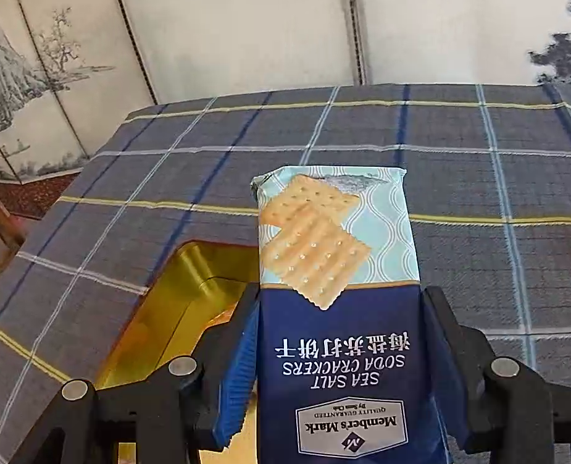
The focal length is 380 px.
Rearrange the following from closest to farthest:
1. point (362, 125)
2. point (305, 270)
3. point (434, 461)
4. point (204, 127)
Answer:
1. point (434, 461)
2. point (305, 270)
3. point (362, 125)
4. point (204, 127)

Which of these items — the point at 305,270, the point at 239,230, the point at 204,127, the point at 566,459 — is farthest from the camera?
the point at 204,127

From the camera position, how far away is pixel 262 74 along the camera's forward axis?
72.3 cm

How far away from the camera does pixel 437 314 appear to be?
92 mm

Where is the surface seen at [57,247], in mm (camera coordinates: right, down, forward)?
(-290, 26, 418)

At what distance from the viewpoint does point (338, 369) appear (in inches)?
3.81

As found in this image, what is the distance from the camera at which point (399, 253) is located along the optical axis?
0.112 meters

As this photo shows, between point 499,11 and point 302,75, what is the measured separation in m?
0.394

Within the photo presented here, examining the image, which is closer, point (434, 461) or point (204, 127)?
point (434, 461)

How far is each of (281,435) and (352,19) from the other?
0.665 metres

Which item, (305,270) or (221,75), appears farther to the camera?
(221,75)

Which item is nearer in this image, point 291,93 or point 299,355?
point 299,355

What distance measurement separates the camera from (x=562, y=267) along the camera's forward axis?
239mm

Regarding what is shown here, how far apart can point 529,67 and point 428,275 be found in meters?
0.527

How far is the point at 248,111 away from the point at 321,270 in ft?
1.550

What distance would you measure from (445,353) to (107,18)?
0.947 metres

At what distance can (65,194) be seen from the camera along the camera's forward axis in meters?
0.507

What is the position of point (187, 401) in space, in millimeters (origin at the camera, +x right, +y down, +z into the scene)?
(-21, 36, 73)

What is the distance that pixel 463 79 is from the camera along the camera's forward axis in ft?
1.970

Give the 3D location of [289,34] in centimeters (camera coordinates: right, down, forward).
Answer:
(-0.2, -36.6, 64.4)

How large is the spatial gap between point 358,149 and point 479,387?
36.7 cm

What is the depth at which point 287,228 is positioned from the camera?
11.9 centimetres

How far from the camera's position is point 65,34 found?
81.2cm
